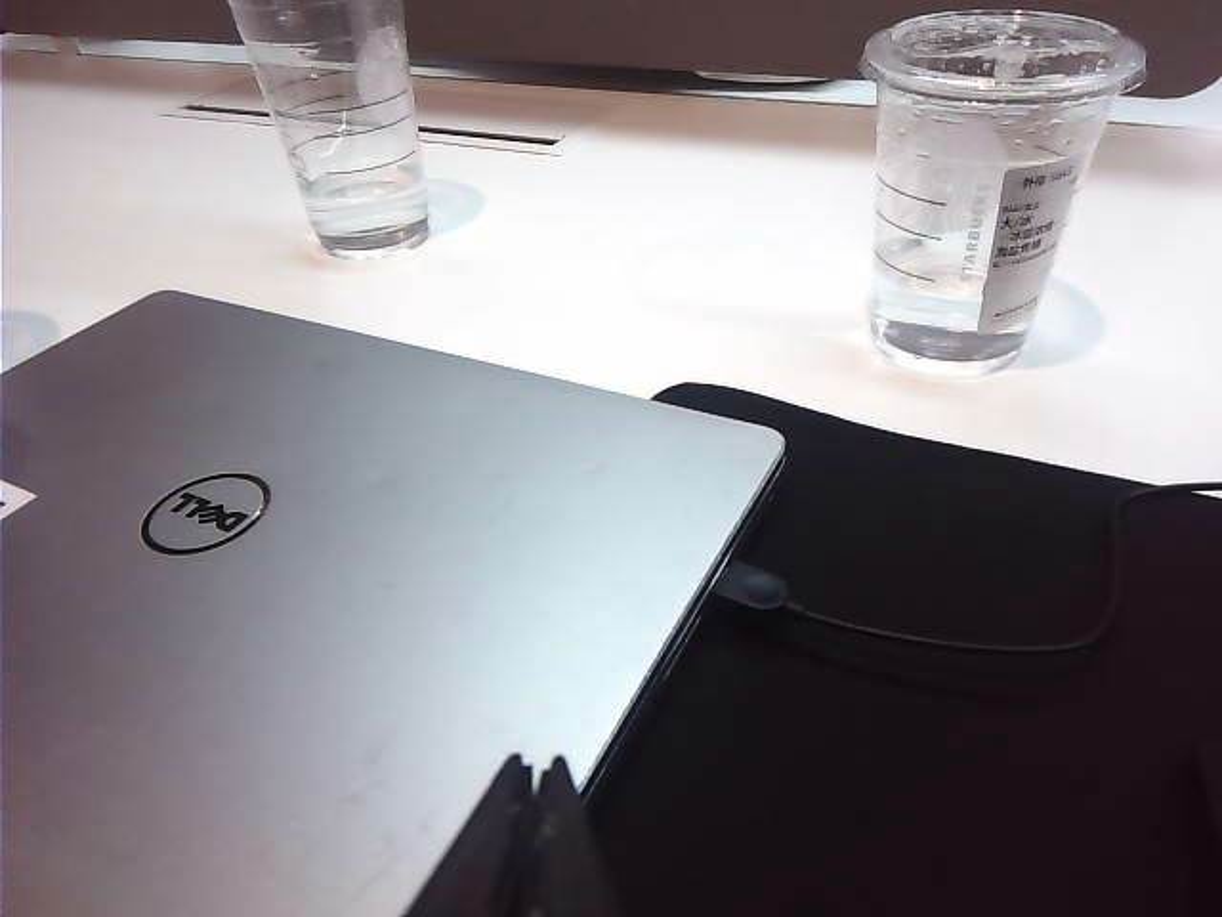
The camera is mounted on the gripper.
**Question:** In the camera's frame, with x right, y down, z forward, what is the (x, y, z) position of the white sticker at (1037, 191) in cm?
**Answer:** (14.9, -9.5, 31.4)

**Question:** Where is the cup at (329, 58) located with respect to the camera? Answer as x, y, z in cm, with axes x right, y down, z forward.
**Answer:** (-14.2, -19.3, 42.4)

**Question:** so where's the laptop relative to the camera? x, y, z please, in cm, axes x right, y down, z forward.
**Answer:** (-8.9, 3.4, 26.2)

